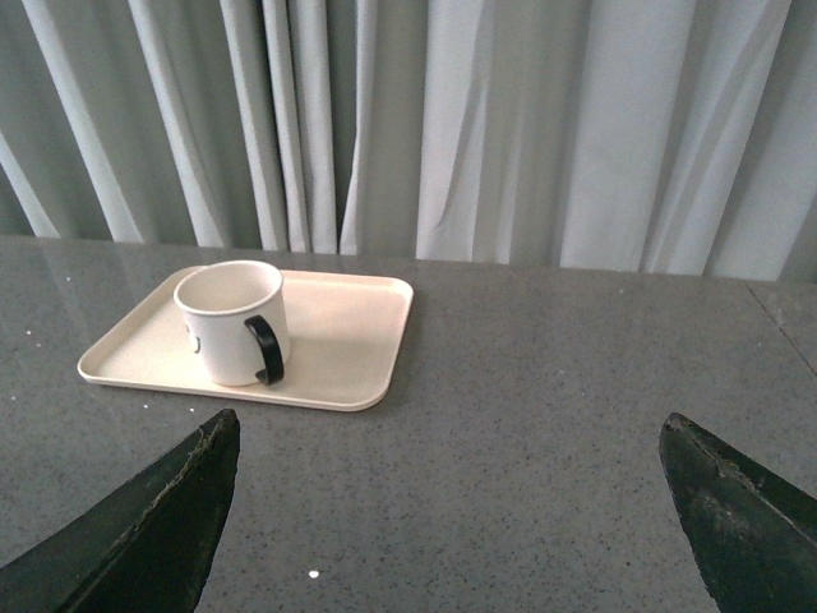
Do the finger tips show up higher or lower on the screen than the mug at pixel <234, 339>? lower
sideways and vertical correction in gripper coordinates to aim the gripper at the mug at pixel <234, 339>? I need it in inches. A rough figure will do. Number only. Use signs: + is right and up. -6, -7
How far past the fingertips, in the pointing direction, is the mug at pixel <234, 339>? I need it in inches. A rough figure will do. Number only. 12
